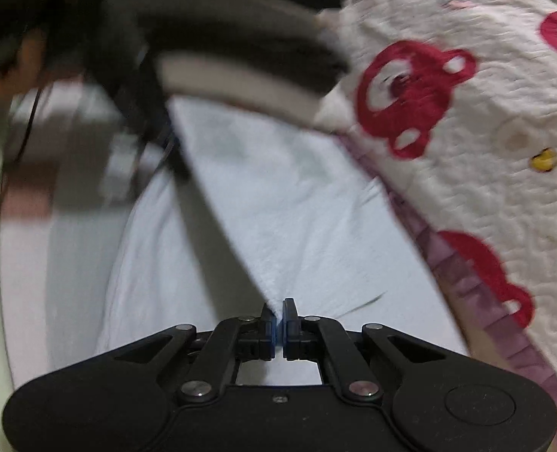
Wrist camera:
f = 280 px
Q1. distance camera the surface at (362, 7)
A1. 469 mm.

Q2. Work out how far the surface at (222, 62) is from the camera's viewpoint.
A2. 310 mm.

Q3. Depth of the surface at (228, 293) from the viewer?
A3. 190 mm.

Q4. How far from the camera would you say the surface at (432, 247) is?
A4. 382 mm.

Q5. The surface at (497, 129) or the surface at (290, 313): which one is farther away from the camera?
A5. The surface at (497, 129).

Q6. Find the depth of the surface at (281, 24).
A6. 298 mm.

